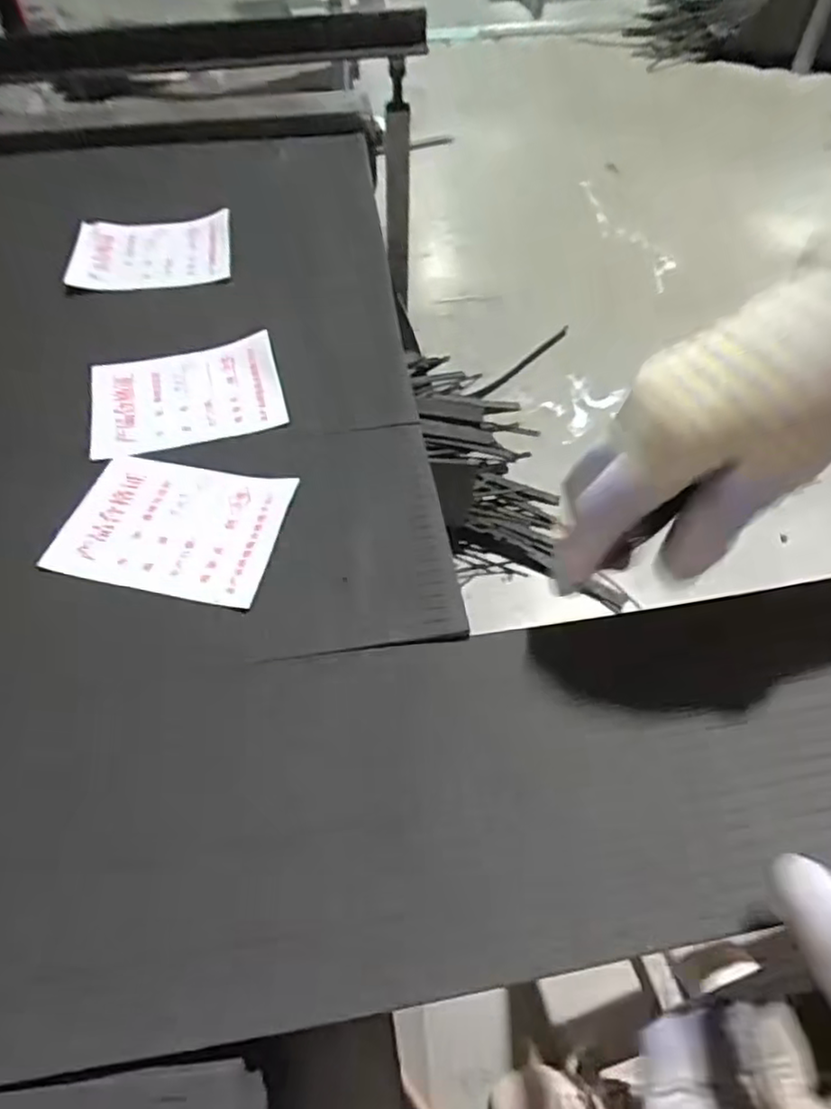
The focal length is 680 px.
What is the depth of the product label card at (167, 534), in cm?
33.6
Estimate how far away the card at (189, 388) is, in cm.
38.4
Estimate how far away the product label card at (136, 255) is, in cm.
46.1
